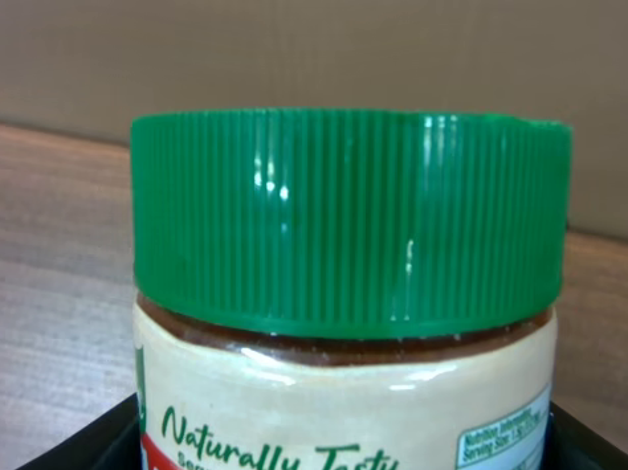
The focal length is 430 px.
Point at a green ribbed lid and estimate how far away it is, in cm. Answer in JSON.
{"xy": [339, 224], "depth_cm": 5.4}
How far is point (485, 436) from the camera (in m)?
0.060
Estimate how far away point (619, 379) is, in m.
0.233
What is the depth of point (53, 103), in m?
0.291
